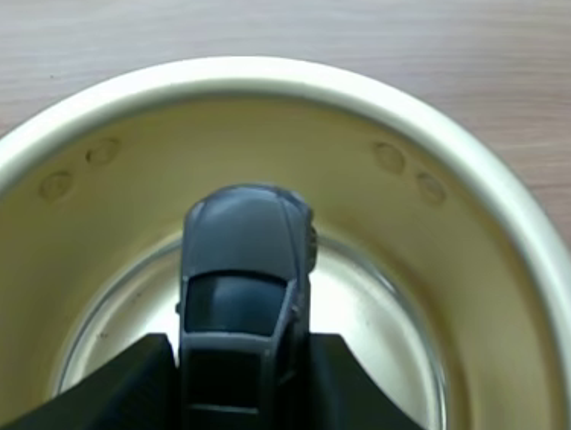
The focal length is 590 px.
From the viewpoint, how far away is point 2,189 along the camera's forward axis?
15.3 centimetres

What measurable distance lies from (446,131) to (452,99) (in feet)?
0.317

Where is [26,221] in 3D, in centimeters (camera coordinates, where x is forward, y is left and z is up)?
(16.3, 7.0, -0.2)

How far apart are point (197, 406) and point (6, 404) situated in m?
0.093

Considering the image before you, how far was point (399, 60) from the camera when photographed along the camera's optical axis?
24.9cm

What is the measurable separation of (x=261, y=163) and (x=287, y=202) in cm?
7.7

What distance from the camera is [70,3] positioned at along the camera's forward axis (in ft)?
0.878

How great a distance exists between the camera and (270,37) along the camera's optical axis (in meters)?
0.256

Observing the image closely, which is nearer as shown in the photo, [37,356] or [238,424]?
[238,424]

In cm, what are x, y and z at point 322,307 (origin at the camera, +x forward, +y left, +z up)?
(20.0, -1.2, -3.1)

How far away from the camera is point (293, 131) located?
174 mm

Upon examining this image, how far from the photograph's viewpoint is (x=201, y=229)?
4.40 inches

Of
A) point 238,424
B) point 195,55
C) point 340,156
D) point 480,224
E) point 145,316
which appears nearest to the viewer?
point 238,424

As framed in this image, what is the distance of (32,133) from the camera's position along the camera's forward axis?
155 mm

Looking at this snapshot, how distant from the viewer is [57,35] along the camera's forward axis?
0.260 m

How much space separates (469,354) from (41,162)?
13.2cm

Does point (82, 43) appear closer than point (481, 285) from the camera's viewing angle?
No

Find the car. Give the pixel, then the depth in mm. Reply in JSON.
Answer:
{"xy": [244, 328], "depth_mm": 105}
